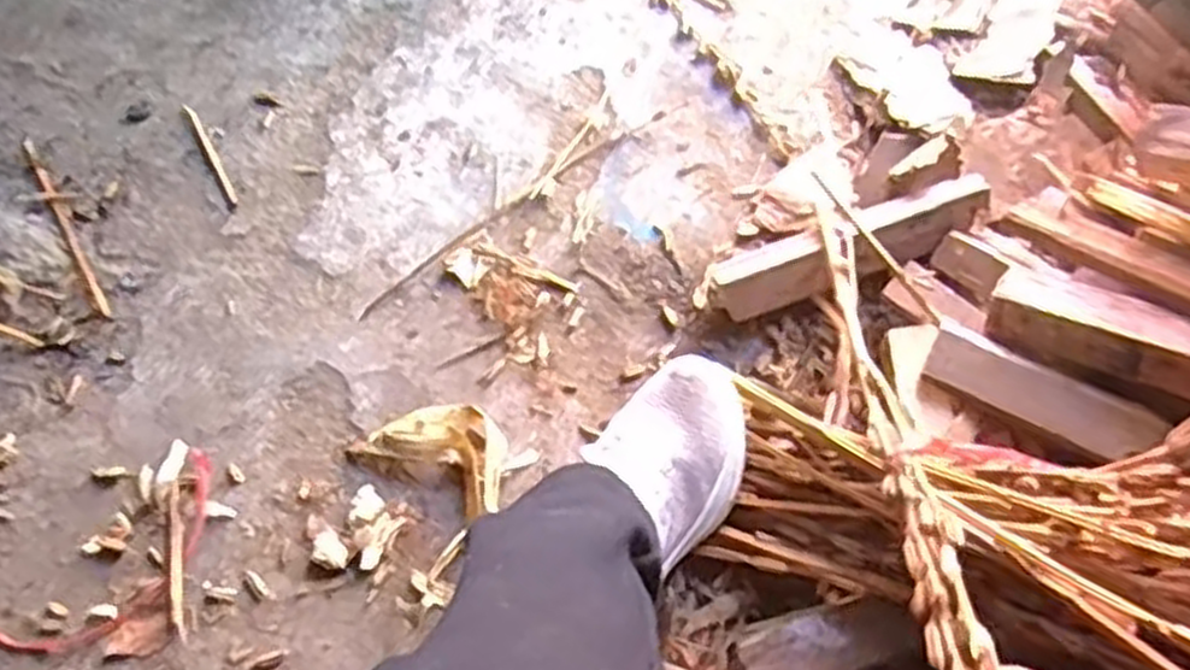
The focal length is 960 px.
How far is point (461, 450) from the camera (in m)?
0.756
